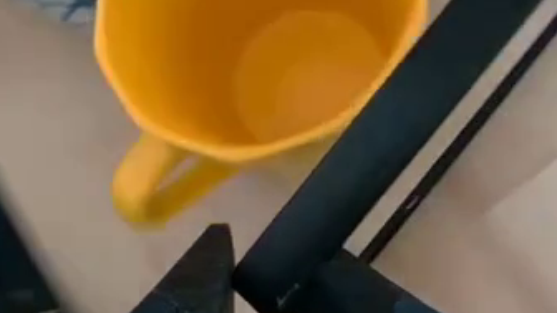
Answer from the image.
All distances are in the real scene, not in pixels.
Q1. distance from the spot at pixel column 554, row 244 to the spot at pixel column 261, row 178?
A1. 13cm

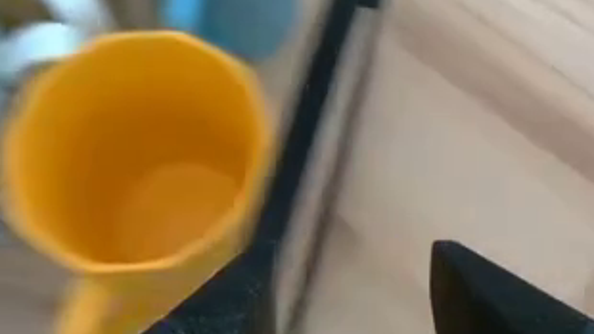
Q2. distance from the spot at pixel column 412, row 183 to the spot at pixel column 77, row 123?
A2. 19cm

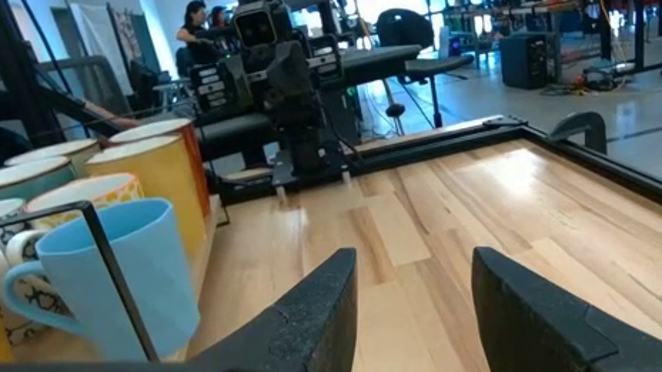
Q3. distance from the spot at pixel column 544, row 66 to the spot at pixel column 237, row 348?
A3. 520cm

